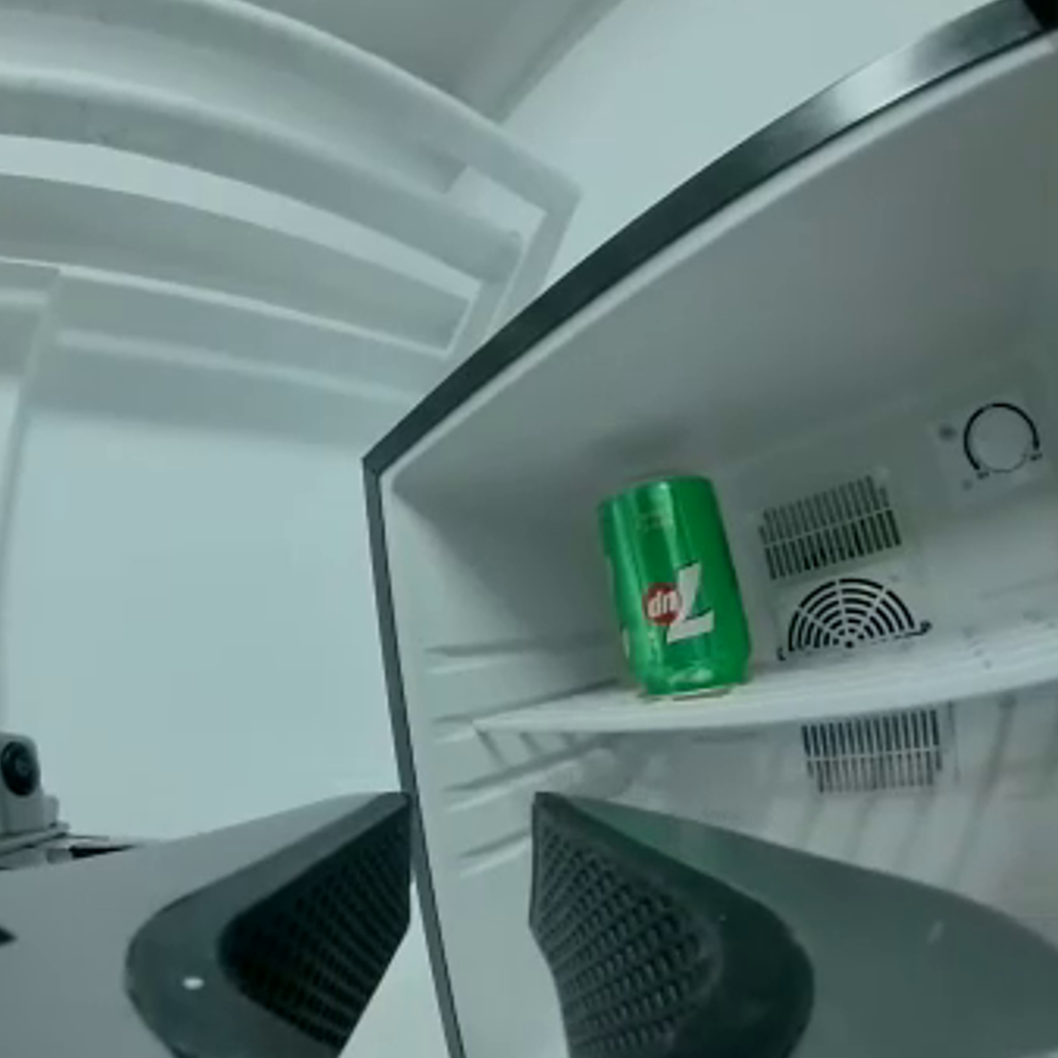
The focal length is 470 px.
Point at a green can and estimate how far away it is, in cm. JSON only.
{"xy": [677, 599], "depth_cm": 21.5}
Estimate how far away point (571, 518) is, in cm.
35.8
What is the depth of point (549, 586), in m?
0.344
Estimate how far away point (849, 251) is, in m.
0.124
